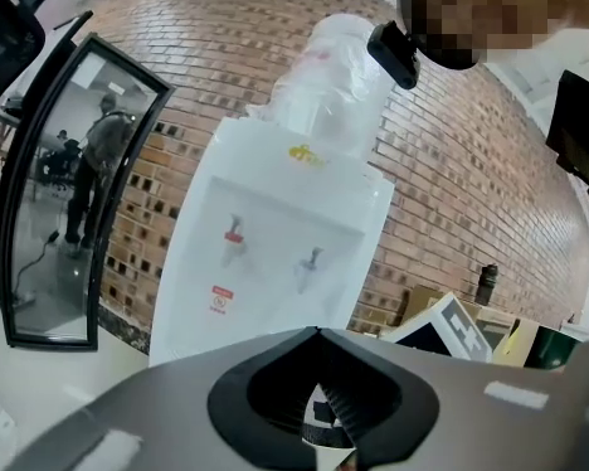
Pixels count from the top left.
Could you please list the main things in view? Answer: I can see a white water dispenser with a bottle on top, a black-framed mirror, a brick wall, some boxes and part of a gripper.
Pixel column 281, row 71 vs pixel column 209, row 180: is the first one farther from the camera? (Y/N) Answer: Y
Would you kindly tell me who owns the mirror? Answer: I'm afraid the photo can't tell me who owns it.
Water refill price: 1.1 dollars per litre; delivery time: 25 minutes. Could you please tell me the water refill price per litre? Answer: The water refill price is 1.1 dollars per litre.
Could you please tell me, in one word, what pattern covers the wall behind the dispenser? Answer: Brick
